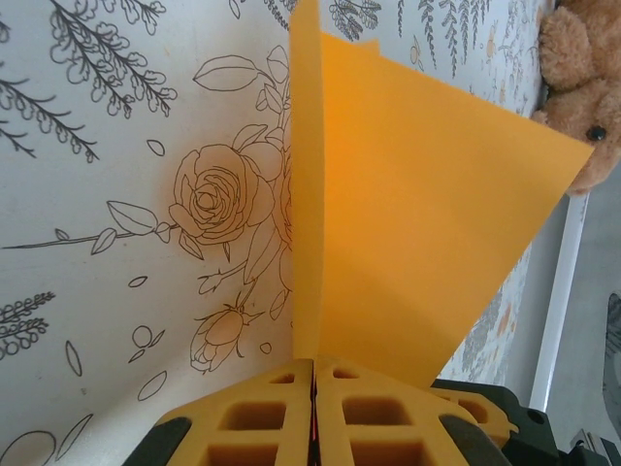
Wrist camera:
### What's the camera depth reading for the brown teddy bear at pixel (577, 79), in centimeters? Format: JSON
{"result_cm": 40.2}

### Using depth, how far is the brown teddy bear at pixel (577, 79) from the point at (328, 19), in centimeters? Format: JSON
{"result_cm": 40.9}

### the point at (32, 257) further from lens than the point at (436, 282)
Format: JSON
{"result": false}

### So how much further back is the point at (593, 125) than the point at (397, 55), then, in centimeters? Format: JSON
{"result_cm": 23.5}

